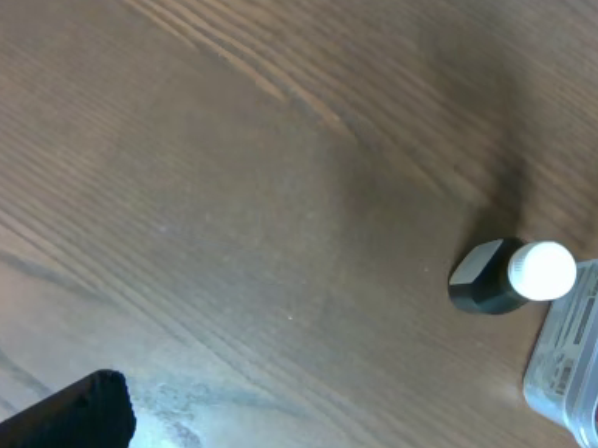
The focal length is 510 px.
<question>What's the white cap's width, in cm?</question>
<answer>3.3 cm.</answer>
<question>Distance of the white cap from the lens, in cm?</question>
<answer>25.6 cm.</answer>
